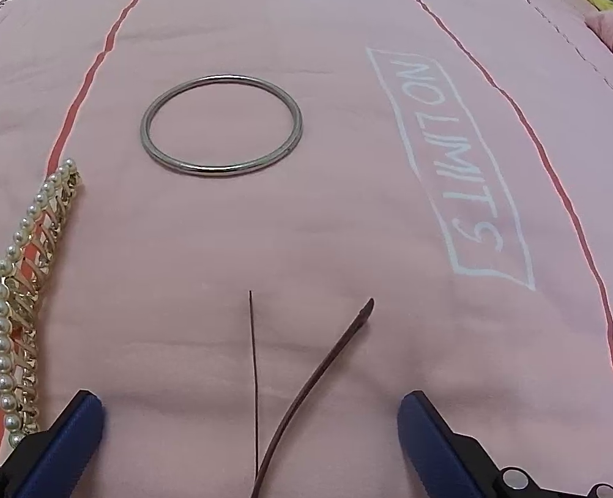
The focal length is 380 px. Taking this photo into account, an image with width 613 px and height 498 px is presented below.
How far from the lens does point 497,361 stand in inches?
4.47

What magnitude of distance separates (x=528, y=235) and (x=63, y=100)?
243 mm

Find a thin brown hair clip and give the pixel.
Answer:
(331, 355)

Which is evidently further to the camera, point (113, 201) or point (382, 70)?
point (382, 70)

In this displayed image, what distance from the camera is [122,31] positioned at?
0.692 ft

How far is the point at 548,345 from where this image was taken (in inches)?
4.70

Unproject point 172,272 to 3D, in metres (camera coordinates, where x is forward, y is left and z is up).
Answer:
(0.118, 0.044, -0.007)

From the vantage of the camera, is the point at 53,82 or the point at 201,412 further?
the point at 53,82

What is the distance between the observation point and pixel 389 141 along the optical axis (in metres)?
0.163

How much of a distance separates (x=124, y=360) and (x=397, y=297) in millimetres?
90

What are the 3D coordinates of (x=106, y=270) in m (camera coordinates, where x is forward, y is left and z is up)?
(0.116, 0.068, -0.006)

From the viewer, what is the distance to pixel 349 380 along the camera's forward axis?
0.346 ft

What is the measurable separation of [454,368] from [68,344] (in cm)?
12.6

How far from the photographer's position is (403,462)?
0.094 meters

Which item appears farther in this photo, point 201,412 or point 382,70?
point 382,70

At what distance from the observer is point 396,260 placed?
0.424 feet

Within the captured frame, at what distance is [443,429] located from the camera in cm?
8.3

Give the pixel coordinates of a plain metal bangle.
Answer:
(221, 123)

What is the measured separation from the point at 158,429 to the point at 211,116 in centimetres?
13.2
